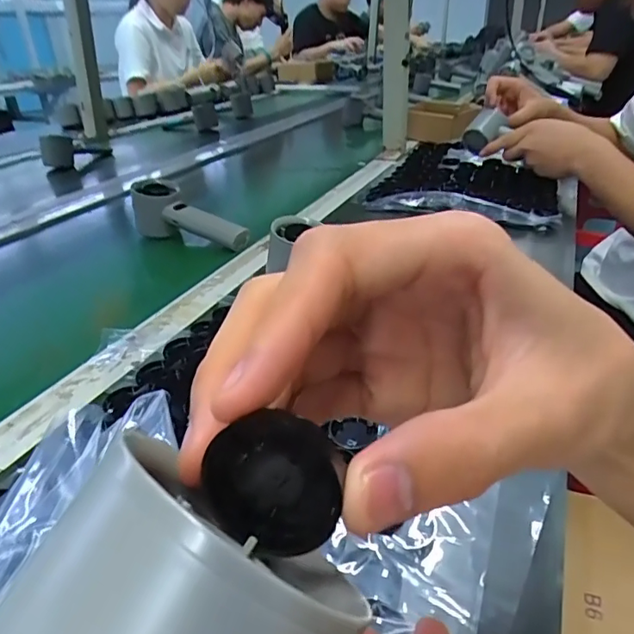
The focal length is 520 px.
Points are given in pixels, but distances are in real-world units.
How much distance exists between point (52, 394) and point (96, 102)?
41.63 inches

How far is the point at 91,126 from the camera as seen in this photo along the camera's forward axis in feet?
4.134

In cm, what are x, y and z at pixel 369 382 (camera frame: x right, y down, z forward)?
(1.6, 2.0, 16.1)

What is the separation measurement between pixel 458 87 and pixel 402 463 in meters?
2.374

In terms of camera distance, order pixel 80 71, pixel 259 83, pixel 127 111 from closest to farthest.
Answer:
pixel 80 71 < pixel 127 111 < pixel 259 83

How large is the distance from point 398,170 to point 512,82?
0.222m

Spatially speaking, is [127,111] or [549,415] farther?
[127,111]

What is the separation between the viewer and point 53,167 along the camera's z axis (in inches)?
39.26

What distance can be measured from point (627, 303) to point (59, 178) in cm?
101.5

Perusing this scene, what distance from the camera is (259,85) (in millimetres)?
1997

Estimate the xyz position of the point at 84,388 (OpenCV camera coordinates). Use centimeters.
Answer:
(-16.8, 5.2, 38.0)

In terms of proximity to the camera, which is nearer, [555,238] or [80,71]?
[555,238]

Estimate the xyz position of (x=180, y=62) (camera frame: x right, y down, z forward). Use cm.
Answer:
(-52.7, -98.3, 202.7)

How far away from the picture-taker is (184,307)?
48.2 cm

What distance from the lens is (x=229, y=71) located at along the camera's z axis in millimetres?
1948

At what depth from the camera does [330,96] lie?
177.0 centimetres

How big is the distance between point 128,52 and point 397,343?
6.932 ft

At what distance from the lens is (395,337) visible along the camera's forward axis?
15.4cm

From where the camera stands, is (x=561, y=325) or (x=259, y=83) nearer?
(x=561, y=325)

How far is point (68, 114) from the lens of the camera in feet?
4.633

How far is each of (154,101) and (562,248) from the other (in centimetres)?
130.2

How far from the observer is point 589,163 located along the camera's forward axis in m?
0.745

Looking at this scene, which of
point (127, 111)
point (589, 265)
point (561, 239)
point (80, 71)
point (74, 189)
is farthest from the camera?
point (127, 111)
